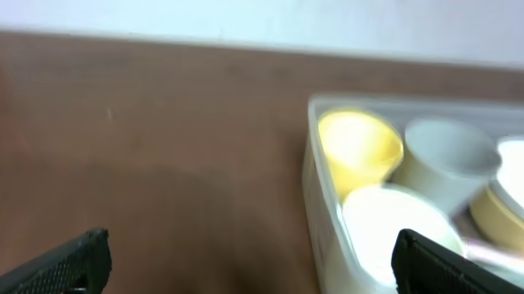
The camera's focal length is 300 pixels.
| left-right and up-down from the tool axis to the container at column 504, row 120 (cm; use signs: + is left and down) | [-25.9, 4.0] |
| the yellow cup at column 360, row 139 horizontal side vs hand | right |
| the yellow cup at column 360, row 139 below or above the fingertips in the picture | above |
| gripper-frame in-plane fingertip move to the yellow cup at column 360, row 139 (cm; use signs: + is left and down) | [-11.1, 5.6] |
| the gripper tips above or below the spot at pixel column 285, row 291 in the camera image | above |
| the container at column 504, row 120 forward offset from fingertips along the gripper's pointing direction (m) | 0.206 |
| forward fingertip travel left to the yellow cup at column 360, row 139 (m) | 0.193 |
